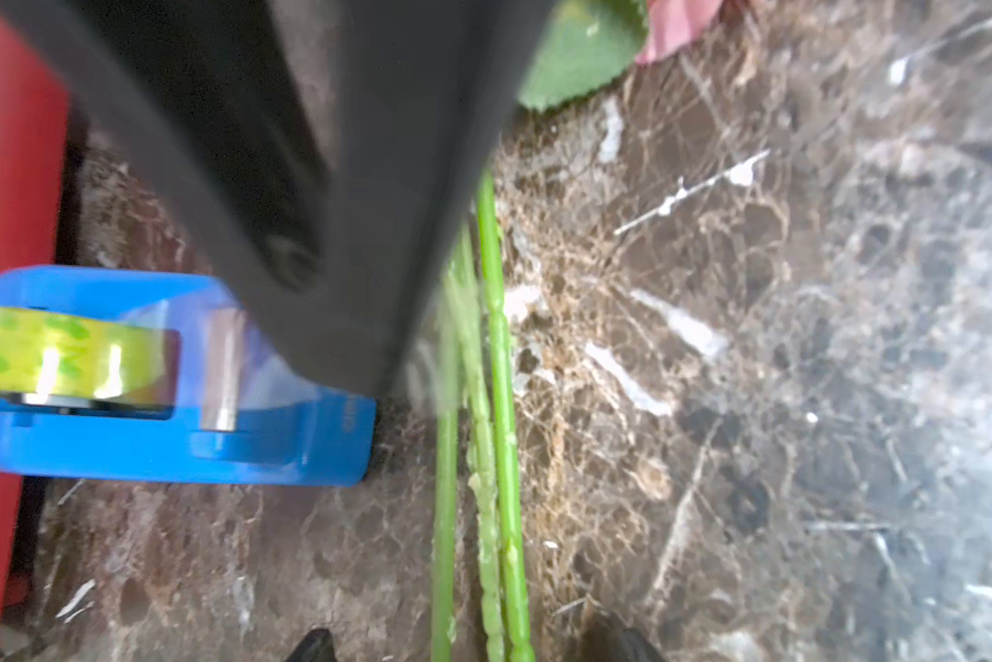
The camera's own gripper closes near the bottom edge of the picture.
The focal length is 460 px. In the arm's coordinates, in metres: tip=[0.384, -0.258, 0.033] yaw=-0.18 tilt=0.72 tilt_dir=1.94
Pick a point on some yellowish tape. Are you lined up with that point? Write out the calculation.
Yellowish tape: pixel (32, 352)
Going straight down, the gripper lands at: (490, 634)
Gap right in the image ≈ -0.094 m
Gap up in the image ≈ 0.060 m
Image right, in the arm's axes = (cos(yaw), sin(yaw)) = (cos(-0.18), sin(-0.18)) = (0.984, -0.179)
Image up, in the arm's axes = (-sin(yaw), cos(yaw)) = (0.179, 0.984)
Move = gap right × image right + gap up × image up = -0.094 × (0.984, -0.179) + 0.060 × (0.179, 0.984) = (-0.082, 0.076) m
New position = tip + move = (0.384, -0.258) + (-0.082, 0.076) = (0.302, -0.182) m
Length of the move = √((-0.082)² + 0.076²) = 0.112 m
Lined up (within 0.02 m)? 0.112 ≥ 0.02, so no
